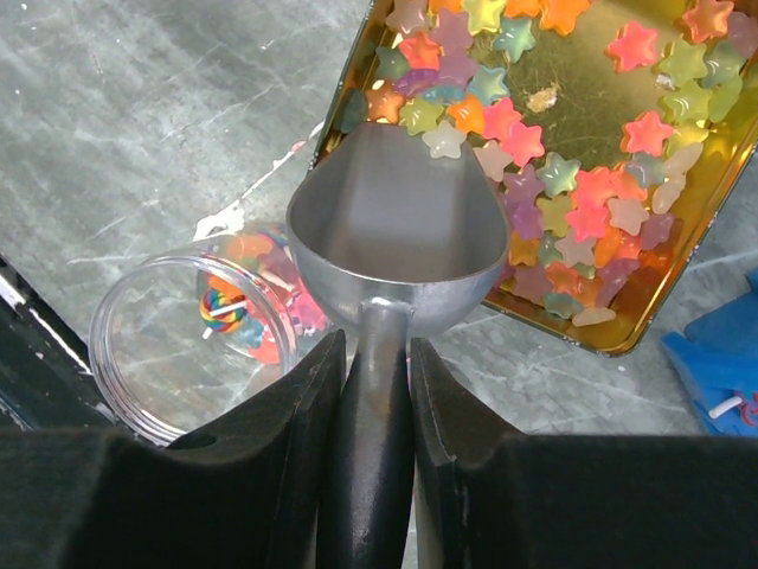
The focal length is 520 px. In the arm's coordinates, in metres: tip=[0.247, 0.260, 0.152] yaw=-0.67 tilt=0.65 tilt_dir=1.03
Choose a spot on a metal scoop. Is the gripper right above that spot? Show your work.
Metal scoop: pixel (396, 218)
Spot straight below the gripper: (376, 346)
Gap right in the image ≈ 0.001 m
Gap up in the image ≈ 0.031 m
Image right, in the arm's axes = (cos(yaw), sin(yaw)) = (cos(-0.67), sin(-0.67)) = (0.784, -0.621)
Image up, in the arm's axes = (-sin(yaw), cos(yaw)) = (0.621, 0.784)
Move = gap right × image right + gap up × image up = 0.001 × (0.784, -0.621) + 0.031 × (0.621, 0.784) = (0.020, 0.024) m
New position = tip + move = (0.247, 0.260) + (0.020, 0.024) = (0.267, 0.284) m
Distance to move = √(0.020² + 0.024²) = 0.031 m
Lined up (within 0.02 m)? 0.031 ≥ 0.02, so no
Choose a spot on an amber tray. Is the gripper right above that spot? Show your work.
Amber tray: pixel (605, 97)
Spot straight below the gripper: (376, 346)
Gap right in the image ≈ 0.095 m
Gap up in the image ≈ 0.083 m
Image right, in the arm's axes = (cos(yaw), sin(yaw)) = (cos(-0.67), sin(-0.67)) = (0.784, -0.621)
Image up, in the arm's axes = (-sin(yaw), cos(yaw)) = (0.621, 0.784)
Move = gap right × image right + gap up × image up = 0.095 × (0.784, -0.621) + 0.083 × (0.621, 0.784) = (0.126, 0.006) m
New position = tip + move = (0.247, 0.260) + (0.126, 0.006) = (0.373, 0.266) m
Distance to move = √(0.126² + 0.006²) = 0.126 m
Lined up (within 0.02 m)? 0.126 ≥ 0.02, so no
